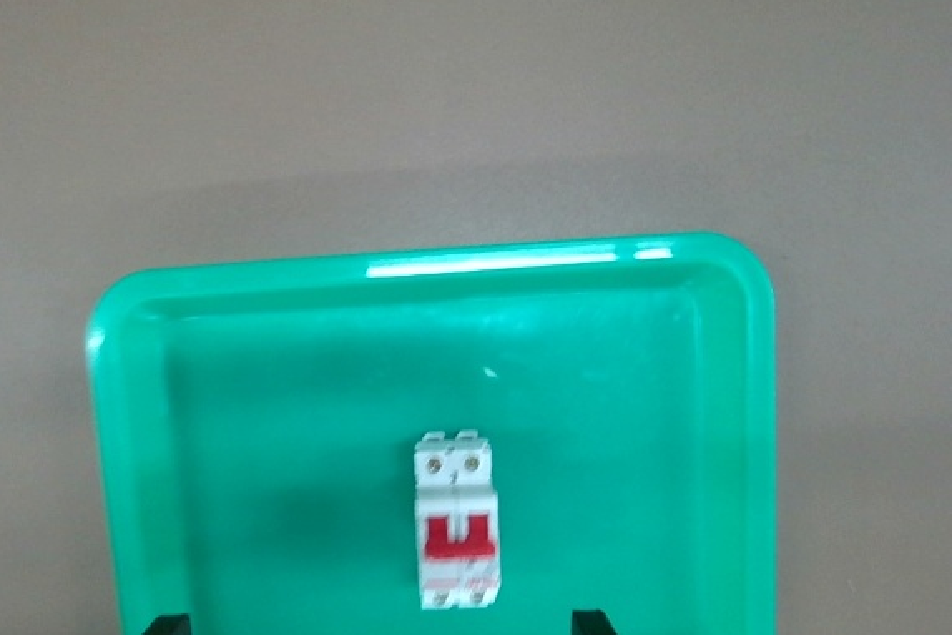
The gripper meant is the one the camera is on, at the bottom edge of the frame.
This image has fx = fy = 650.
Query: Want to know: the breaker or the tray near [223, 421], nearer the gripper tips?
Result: the breaker
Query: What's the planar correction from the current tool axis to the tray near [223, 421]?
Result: 3.7 inches left, then 0.9 inches up
